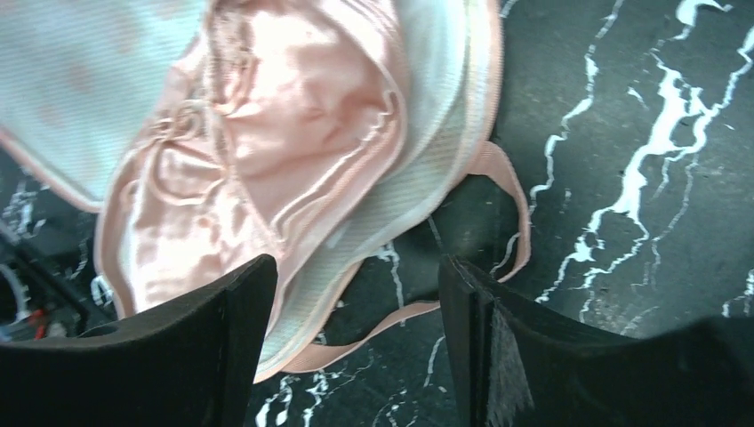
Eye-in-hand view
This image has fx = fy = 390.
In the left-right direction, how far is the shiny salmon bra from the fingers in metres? 0.038 to the left
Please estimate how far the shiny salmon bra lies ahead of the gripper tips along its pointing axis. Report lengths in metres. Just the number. 0.073
